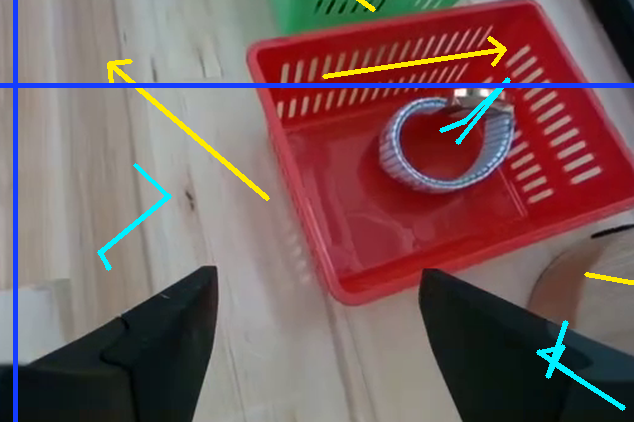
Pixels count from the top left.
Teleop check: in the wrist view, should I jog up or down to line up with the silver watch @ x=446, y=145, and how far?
You need 1.1 centimetres up.

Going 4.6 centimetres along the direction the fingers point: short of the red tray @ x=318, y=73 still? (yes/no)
Yes

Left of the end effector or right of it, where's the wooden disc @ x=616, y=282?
Should be right.

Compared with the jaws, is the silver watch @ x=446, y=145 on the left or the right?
Looks like right.

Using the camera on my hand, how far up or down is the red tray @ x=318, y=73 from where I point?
5.0 centimetres up relative to the gripper axis.

